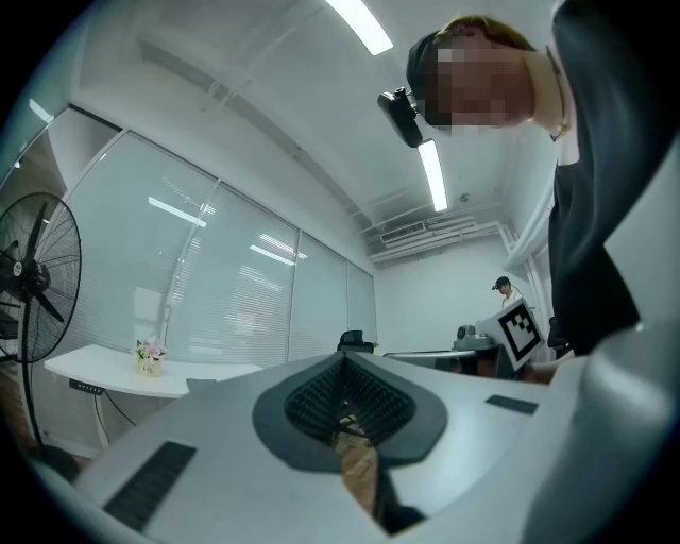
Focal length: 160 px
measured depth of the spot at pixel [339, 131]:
1.7 m
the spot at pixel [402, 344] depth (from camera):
2.8 m
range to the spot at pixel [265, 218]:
1.6 m
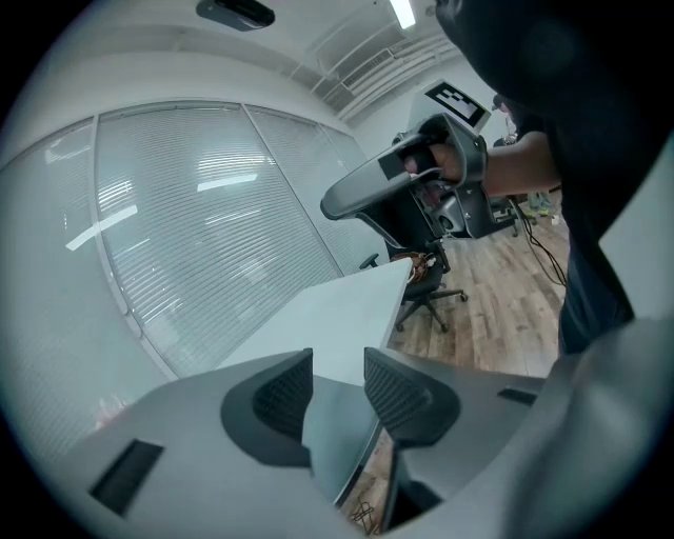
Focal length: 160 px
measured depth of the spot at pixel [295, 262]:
0.9 m
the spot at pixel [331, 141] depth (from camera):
1.6 m
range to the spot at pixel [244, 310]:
0.6 m
